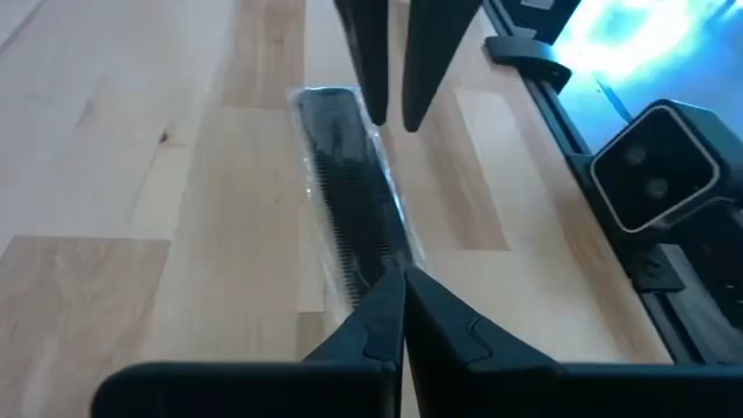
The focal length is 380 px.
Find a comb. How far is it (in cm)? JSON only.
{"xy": [367, 225], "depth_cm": 14.8}
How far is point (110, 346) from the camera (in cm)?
10.7
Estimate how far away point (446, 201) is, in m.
0.168
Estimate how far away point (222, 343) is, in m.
0.114
